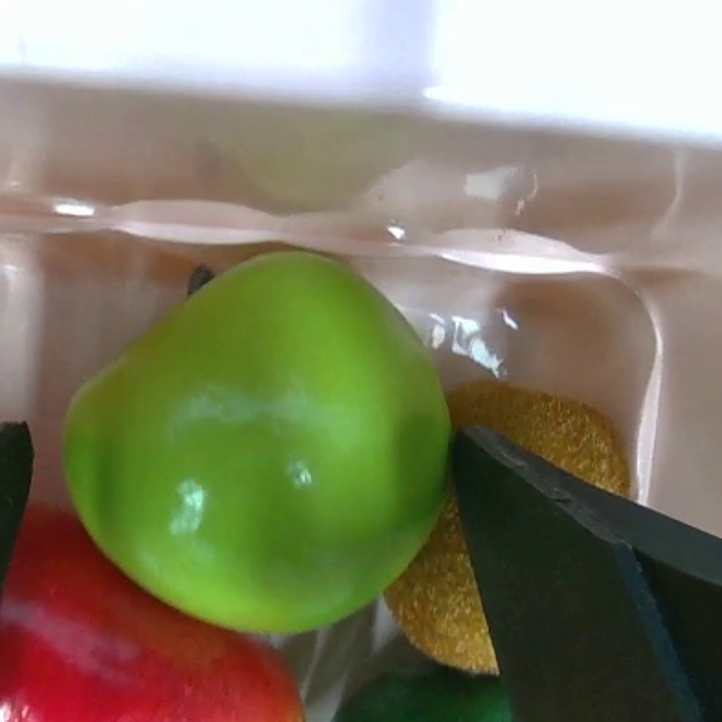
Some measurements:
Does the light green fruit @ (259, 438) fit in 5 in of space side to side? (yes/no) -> yes
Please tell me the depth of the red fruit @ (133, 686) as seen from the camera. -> Close to 5.7 in.
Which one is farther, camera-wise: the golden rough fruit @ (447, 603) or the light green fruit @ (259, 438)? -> The more distant is the golden rough fruit.
